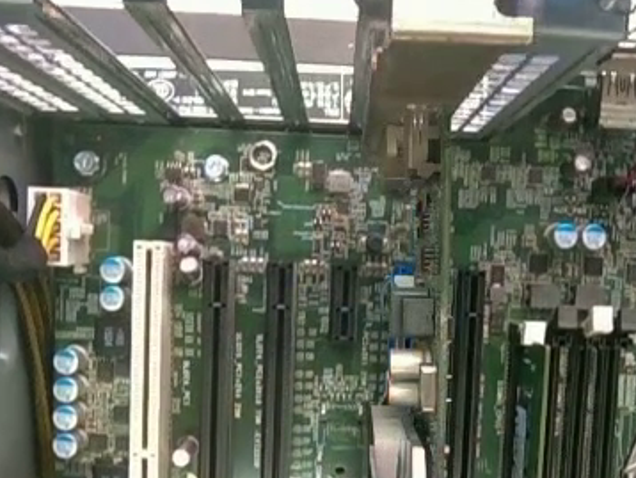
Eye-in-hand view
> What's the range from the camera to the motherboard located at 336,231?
23.3 cm
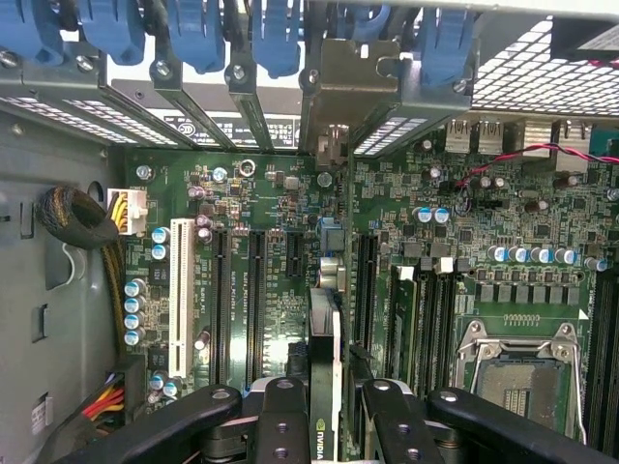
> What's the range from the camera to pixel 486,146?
20.2 cm
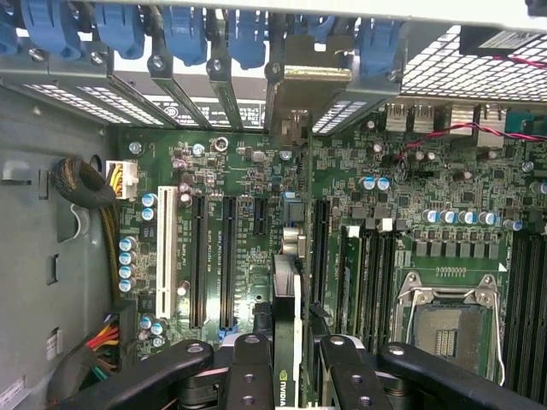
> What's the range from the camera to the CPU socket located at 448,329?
23.8 cm
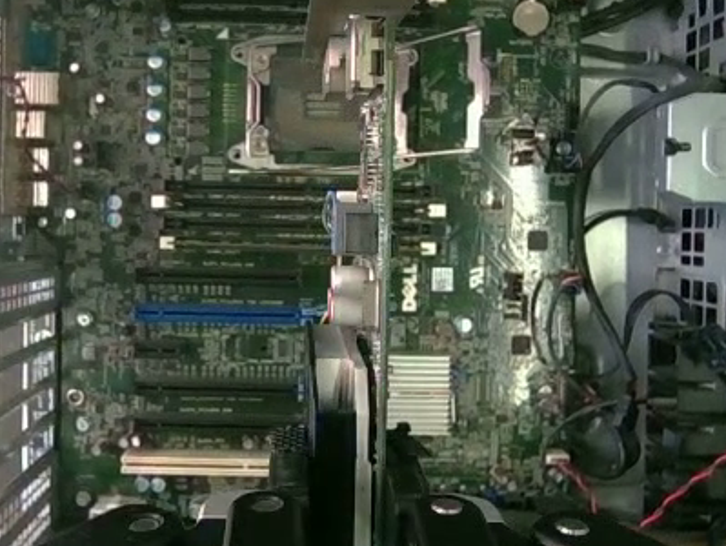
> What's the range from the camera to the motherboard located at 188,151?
38.4 cm
